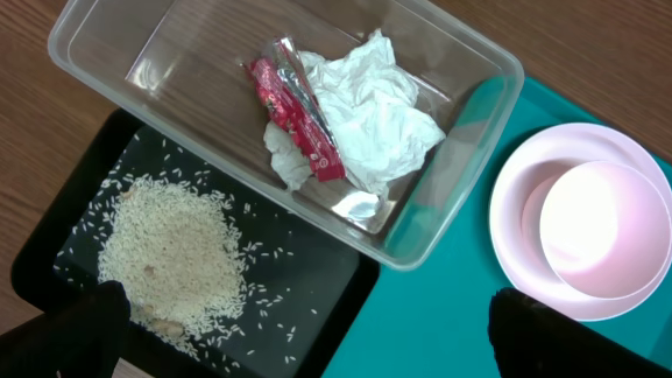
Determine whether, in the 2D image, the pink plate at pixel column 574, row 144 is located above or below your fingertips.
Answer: Above
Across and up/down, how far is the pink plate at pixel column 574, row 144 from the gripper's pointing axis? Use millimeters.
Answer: Right: 261 mm, down: 69 mm
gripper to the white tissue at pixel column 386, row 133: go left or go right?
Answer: Right
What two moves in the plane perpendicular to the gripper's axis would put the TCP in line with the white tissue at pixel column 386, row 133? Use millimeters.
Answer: Right: 68 mm, down: 52 mm
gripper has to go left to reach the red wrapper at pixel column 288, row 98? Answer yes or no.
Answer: Yes
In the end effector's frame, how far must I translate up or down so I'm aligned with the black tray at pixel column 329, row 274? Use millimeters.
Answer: Down: 178 mm
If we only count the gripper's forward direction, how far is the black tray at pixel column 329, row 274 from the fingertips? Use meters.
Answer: Approx. 0.210 m
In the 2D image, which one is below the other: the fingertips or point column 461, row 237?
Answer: The fingertips
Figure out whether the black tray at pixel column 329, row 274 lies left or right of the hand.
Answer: Right
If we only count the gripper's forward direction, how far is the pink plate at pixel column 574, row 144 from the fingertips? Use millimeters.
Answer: Approx. 275 mm
